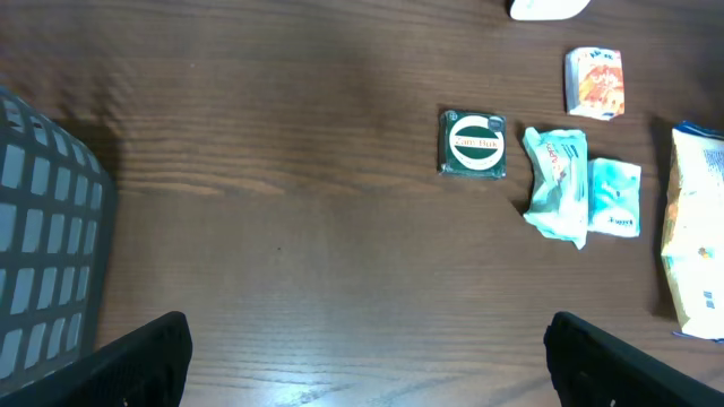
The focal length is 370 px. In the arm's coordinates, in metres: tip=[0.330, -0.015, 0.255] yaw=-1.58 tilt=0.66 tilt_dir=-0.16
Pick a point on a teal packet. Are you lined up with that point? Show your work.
Teal packet: at (557, 148)
Where the gripper would land if lowered vertically: (332, 292)
Error right in the picture: about 0.222 m
Error up in the picture: about 0.142 m
Picture right, in the arm's axes = (cos(yaw), sin(yaw)) = (cos(-1.58), sin(-1.58)) = (-0.009, -1.000)
Picture up, in the arm's axes = (-sin(yaw), cos(yaw)) = (1.000, -0.009)
Move = error right * picture right + error up * picture up = 0.222 * (-0.009, -1.000) + 0.142 * (1.000, -0.009) = (0.140, -0.223) m
Goal = tip + move = (0.330, -0.015) + (0.140, -0.223) = (0.470, -0.238) m
Distance to move = sqrt(0.140^2 + (-0.223)^2) = 0.263 m
Lined up (within 0.02 m)? 0.263 >= 0.02, so no
